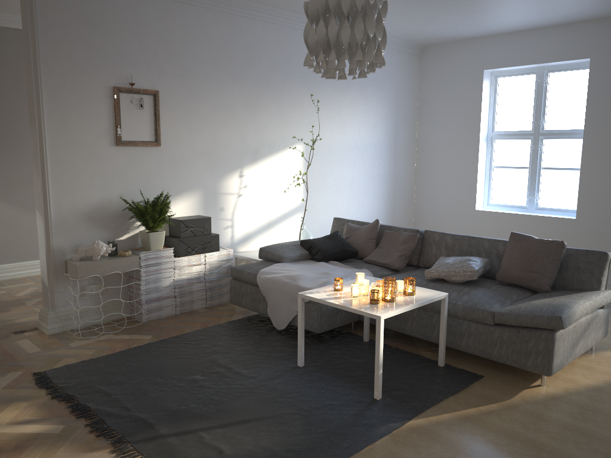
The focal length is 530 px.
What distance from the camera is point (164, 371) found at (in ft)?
11.2

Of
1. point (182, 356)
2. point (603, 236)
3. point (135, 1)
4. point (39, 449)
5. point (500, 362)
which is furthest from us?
point (603, 236)

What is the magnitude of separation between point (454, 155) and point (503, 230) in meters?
1.15

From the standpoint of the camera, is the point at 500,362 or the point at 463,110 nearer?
the point at 500,362

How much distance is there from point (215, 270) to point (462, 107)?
3894mm

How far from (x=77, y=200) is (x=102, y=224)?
0.28 m

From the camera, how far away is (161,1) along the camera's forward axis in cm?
443

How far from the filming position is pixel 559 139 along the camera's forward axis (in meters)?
6.13

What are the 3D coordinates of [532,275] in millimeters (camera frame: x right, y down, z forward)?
(1614, 269, 3761)

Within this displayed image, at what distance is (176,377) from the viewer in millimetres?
3328

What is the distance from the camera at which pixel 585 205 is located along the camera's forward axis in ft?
19.0

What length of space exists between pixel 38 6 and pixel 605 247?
575 cm

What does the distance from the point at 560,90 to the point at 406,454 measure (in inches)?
201

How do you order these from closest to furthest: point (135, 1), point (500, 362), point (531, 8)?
point (500, 362)
point (135, 1)
point (531, 8)

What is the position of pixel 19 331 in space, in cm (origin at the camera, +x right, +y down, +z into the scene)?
(-225, 74, 416)

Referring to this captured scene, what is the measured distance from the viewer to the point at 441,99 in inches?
272

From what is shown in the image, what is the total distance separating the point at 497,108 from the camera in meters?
6.63

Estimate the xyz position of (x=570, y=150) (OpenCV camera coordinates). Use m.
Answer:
(3.04, -1.00, 6.07)

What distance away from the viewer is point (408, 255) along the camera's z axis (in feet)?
15.0

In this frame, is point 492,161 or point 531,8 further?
point 492,161

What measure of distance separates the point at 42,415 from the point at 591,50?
5.97 meters

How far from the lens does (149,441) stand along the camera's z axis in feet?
8.52

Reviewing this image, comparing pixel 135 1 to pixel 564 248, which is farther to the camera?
pixel 135 1
